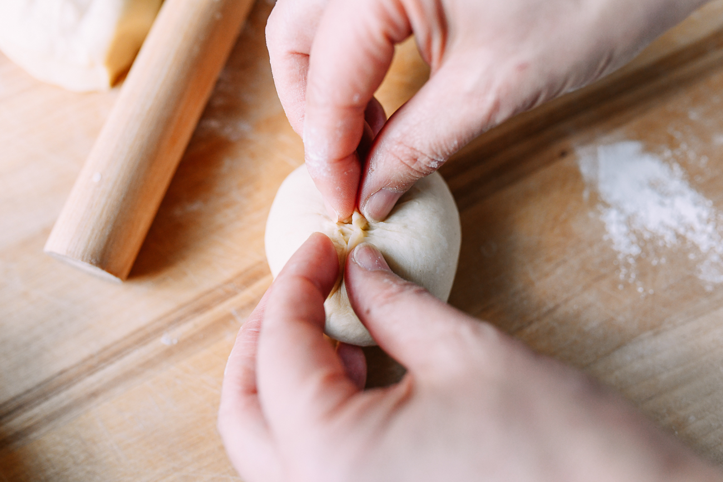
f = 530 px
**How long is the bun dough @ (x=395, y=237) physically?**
Approximately 72 mm

